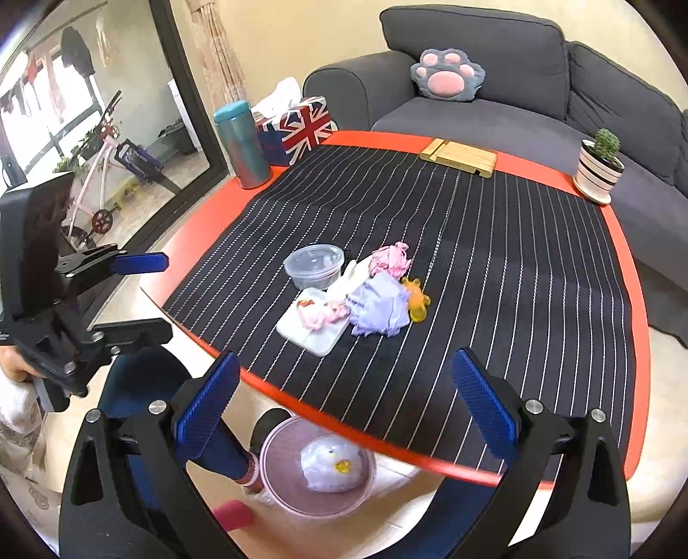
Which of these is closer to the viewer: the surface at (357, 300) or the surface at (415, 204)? The surface at (357, 300), by the look of it.
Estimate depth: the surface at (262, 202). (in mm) Approximately 393 mm.
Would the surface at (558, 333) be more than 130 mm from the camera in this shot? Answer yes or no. yes
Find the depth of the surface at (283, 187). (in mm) It's 420 mm away.
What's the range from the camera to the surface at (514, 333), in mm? It's roughly 207 mm from the lens.
